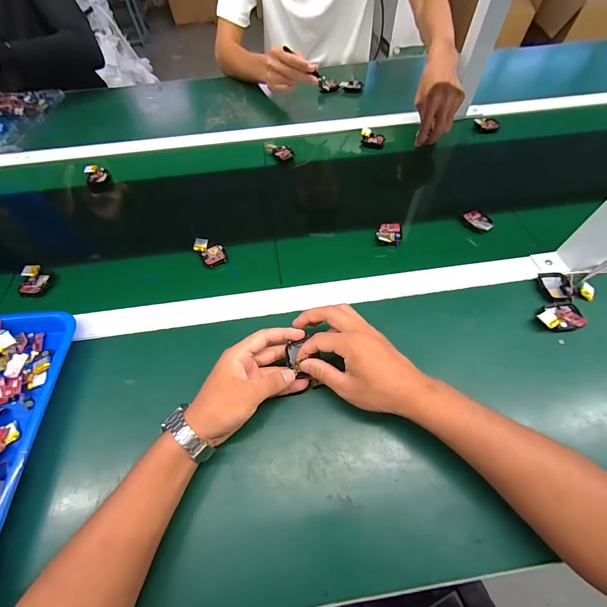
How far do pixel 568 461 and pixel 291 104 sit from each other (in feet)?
3.149

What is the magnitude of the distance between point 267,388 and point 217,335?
137 mm

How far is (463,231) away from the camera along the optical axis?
507 millimetres

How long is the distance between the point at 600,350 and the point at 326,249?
37.9 cm

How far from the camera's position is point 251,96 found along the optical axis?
2.409ft

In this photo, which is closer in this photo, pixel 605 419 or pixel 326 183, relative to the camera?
pixel 605 419

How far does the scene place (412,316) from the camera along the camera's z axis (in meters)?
0.410

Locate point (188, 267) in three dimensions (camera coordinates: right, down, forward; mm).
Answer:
(-175, -55, 462)

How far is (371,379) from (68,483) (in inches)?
13.01

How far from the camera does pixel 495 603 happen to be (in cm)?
41.5

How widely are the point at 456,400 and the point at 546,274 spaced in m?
0.287

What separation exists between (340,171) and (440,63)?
1.675 feet

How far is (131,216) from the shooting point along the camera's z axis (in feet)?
4.131

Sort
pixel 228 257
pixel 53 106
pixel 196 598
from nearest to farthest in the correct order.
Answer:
pixel 196 598
pixel 228 257
pixel 53 106

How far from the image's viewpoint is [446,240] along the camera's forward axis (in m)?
0.526

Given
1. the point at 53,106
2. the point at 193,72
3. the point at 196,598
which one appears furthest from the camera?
the point at 193,72

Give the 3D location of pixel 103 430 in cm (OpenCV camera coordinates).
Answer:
(-22.5, 14.2, 34.1)

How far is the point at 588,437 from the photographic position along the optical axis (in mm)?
324

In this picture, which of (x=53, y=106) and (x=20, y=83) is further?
(x=20, y=83)

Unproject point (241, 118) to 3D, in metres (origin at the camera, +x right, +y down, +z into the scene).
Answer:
(-0.141, -0.419, 0.689)

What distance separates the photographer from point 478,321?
39.5 cm

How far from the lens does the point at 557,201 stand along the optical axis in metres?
0.544

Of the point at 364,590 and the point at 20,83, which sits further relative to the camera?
the point at 20,83
